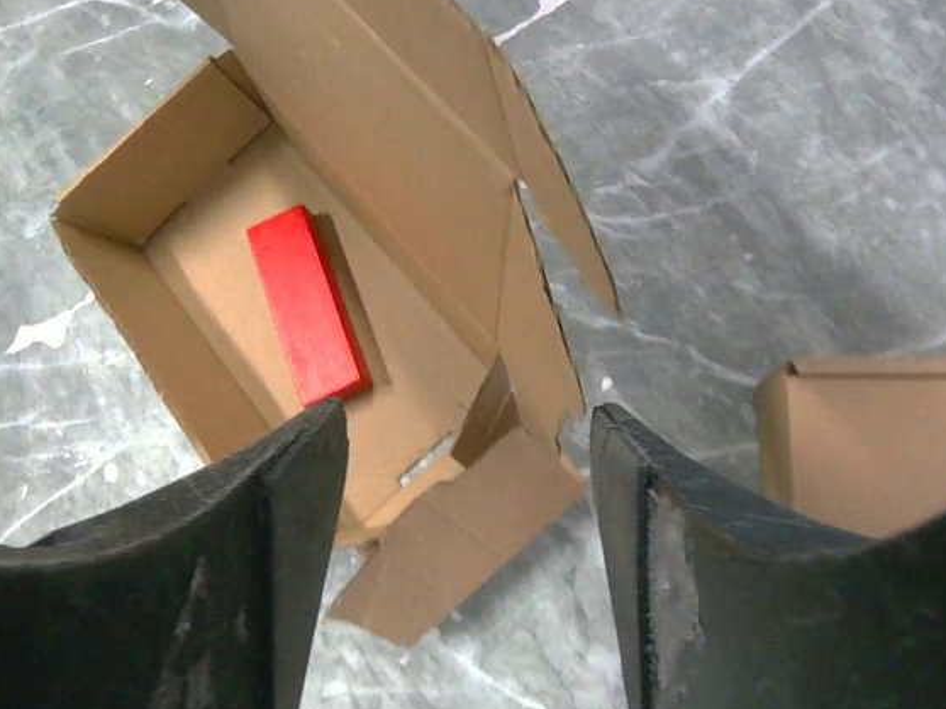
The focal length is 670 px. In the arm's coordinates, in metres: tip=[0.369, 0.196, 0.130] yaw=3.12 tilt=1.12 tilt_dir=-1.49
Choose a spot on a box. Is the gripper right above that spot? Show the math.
Box: pixel (385, 65)
Where the gripper would land: (529, 432)
Gap right in the image ≈ -0.020 m
Gap up in the image ≈ 0.078 m
Image right, in the arm's axes = (cos(yaw), sin(yaw)) = (cos(3.12), sin(3.12)) = (-1.000, 0.022)
Image up, in the arm's axes = (-sin(yaw), cos(yaw)) = (-0.022, -1.000)
Move = gap right × image right + gap up × image up = -0.020 × (-1.000, 0.022) + 0.078 × (-0.022, -1.000) = (0.018, -0.078) m
New position = tip + move = (0.369, 0.196) + (0.018, -0.078) = (0.387, 0.118) m
Length of the move = √(0.018² + (-0.078)²) = 0.080 m
Lined up (within 0.02 m)? 0.080 ≥ 0.02, so no
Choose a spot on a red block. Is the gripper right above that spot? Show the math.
Red block: pixel (309, 312)
Where the gripper would land: (529, 432)
Gap right in the image ≈ -0.098 m
Gap up in the image ≈ 0.053 m
Image right, in the arm's axes = (cos(yaw), sin(yaw)) = (cos(3.12), sin(3.12)) = (-1.000, 0.022)
Image up, in the arm's axes = (-sin(yaw), cos(yaw)) = (-0.022, -1.000)
Move = gap right × image right + gap up × image up = -0.098 × (-1.000, 0.022) + 0.053 × (-0.022, -1.000) = (0.097, -0.055) m
New position = tip + move = (0.369, 0.196) + (0.097, -0.055) = (0.466, 0.141) m
Length of the move = √(0.097² + (-0.055)²) = 0.112 m
Lined up (within 0.02 m)? 0.112 ≥ 0.02, so no
